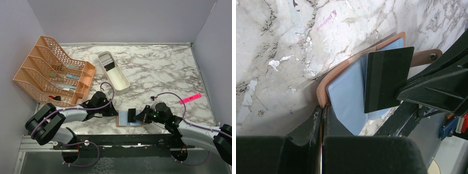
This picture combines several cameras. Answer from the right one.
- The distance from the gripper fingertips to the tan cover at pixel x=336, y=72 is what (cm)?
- 3.7 cm.
